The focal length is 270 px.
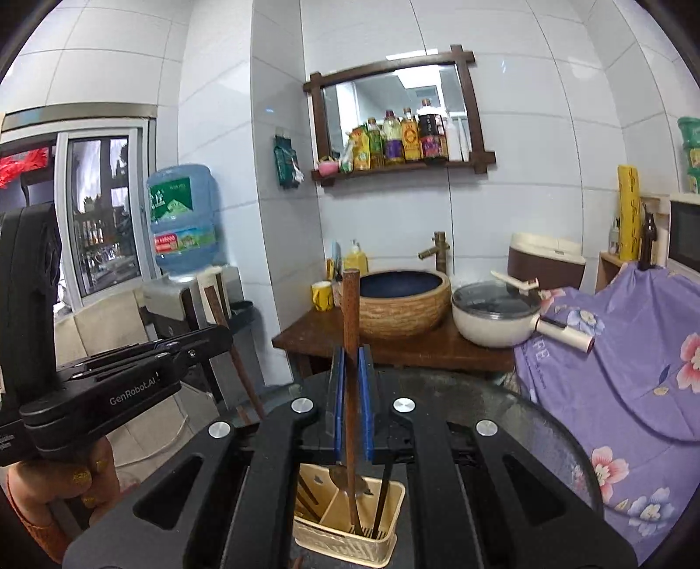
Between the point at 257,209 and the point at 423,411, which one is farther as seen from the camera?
the point at 257,209

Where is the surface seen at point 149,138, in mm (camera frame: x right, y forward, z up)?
(-879, 808, 629)

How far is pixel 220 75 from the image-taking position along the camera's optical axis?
0.761 metres

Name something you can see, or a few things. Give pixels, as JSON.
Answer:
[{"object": "purple floral cloth", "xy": [621, 372]}]

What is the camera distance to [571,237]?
811mm

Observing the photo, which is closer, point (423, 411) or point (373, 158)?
point (423, 411)

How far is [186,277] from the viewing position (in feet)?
2.663

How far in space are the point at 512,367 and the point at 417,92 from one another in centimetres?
107.2

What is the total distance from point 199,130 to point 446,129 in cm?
99.5

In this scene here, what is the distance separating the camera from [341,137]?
3.564ft

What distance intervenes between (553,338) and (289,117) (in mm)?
1217

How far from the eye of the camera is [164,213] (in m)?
0.729

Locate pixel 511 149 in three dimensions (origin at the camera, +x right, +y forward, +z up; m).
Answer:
(0.635, 0.822, 0.520)

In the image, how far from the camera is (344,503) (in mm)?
226

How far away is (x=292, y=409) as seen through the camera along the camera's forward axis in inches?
3.01

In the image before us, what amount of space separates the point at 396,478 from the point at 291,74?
1431mm

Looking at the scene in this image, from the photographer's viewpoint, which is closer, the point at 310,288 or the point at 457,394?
the point at 457,394

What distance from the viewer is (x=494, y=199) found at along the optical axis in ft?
2.998
